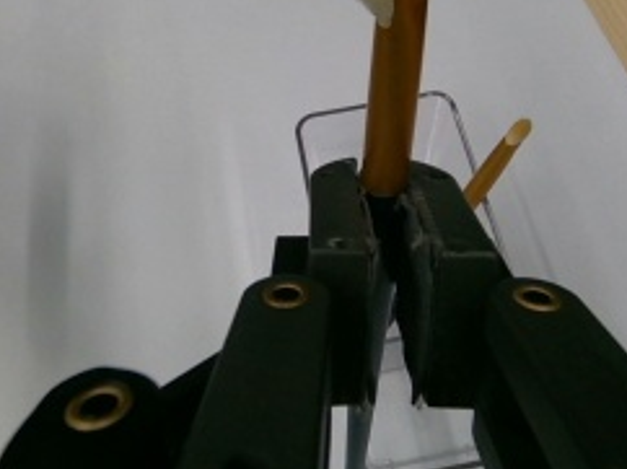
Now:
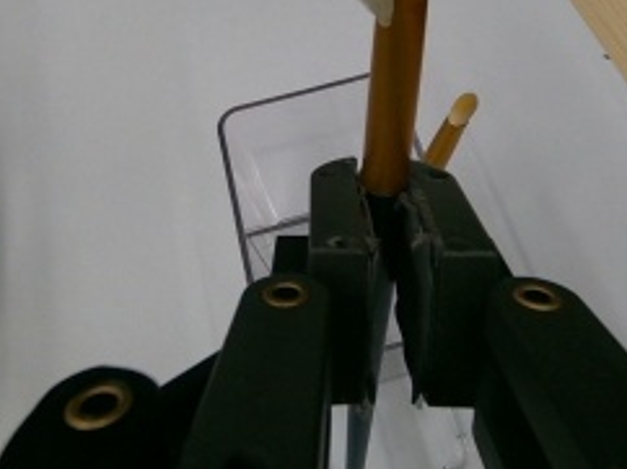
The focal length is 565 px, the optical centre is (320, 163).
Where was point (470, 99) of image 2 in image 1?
[525, 124]
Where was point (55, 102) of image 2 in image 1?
[120, 93]
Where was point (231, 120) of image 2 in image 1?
[308, 126]
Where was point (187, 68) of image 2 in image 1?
[244, 70]
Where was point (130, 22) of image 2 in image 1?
[191, 23]
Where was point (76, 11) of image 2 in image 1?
[141, 9]
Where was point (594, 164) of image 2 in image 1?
[615, 184]
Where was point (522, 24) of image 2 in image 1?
[555, 50]
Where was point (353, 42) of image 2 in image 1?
hidden
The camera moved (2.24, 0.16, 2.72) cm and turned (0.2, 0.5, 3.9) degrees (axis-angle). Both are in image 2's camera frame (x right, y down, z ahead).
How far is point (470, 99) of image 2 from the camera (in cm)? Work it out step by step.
Same point in image 1: (525, 124)
Lens distortion: small
Corrected for the turn = (525, 124) rotated by (-0.2, -0.5, -3.9) degrees = (516, 112)
Parallax in x = 516 - 470 = 46 px
Pixels from centre = 516 - 320 = 196 px
Depth = (focal length · move right - pixels from centre · move ahead) / parallax = (565 · 2.24 - 196 · 2.72) / 46 = (1265.6 - 533.12) / 46 = 732.48 / 46 = 15.9 cm
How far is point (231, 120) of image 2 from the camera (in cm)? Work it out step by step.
Same point in image 1: (308, 126)
Lens distortion: small
Corrected for the turn = (308, 126) rotated by (-0.2, -0.5, -3.9) degrees = (301, 129)
Parallax in x = 301 - 231 = 70 px
Pixels from centre = 301 - 320 = -19 px
Depth = (focal length · move right - pixels from centre · move ahead) / parallax = (565 · 2.24 - (-19) · 2.72) / 70 = (1265.6 - (-51.68)) / 70 = 1317.28 / 70 = 18.8 cm
